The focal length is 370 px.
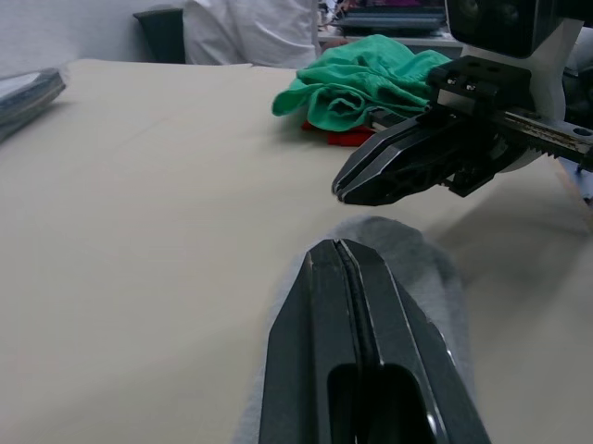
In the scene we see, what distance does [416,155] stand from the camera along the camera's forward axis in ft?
0.527

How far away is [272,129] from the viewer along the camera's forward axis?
0.395 metres

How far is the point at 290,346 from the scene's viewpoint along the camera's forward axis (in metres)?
0.062

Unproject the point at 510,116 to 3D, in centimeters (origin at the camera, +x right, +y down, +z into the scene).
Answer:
(9.5, -4.6, 15.8)

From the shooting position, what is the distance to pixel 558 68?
160 mm

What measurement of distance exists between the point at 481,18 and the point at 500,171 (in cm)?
7.7

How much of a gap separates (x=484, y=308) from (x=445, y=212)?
0.290 feet

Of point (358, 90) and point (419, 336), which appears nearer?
point (419, 336)

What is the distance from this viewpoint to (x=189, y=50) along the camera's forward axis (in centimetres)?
91.8

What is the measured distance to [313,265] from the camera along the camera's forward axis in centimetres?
7.6

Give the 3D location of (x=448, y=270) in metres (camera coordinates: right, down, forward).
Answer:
(0.081, 0.027, 0.191)

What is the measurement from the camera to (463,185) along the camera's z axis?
190mm

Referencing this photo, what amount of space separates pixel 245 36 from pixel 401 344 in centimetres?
93.9

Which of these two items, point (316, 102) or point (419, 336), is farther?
point (316, 102)

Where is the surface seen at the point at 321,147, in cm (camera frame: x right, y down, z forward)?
(2.6, -7.1, 35.2)

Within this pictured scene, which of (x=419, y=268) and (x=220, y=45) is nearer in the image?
(x=419, y=268)

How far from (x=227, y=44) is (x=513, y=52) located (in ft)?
2.834

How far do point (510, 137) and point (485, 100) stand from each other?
2.1cm

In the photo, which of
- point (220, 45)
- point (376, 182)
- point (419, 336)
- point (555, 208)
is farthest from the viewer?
point (220, 45)

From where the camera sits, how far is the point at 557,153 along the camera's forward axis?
0.148m

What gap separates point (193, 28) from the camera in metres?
0.891

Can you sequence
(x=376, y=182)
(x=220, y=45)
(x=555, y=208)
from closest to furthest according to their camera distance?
(x=376, y=182)
(x=555, y=208)
(x=220, y=45)
